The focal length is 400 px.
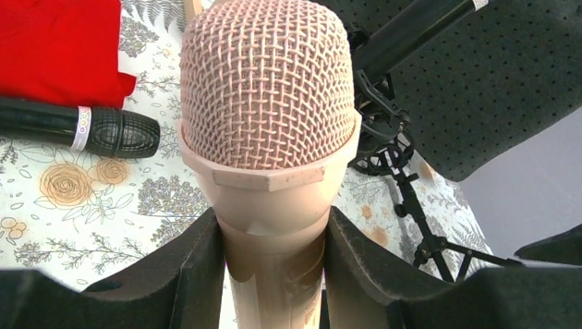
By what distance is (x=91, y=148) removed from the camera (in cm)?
32.7

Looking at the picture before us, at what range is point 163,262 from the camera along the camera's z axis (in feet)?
0.288

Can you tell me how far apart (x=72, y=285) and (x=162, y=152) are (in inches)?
5.89

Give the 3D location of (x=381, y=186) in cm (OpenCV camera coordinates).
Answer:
(14.2, 3.4, 62.7)

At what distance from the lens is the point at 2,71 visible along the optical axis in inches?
11.91

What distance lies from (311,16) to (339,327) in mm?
78

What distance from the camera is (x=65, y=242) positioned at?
30.4 cm

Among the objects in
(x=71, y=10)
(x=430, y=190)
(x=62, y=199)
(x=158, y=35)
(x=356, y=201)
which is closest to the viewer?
(x=62, y=199)

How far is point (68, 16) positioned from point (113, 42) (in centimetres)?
4.4

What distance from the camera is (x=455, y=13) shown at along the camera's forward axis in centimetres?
28.2

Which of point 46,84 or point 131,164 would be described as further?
point 131,164

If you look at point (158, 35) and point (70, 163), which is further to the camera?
point (158, 35)

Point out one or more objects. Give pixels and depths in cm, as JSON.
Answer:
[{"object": "peach-pink mic", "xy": [266, 90], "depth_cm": 8.6}]

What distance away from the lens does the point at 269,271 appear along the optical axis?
4.72 inches

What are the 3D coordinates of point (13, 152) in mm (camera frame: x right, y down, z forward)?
(-221, -10, 309)

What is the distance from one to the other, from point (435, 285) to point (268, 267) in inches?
2.20

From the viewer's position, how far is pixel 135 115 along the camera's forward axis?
13.76 inches

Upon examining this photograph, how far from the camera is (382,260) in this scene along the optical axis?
91mm
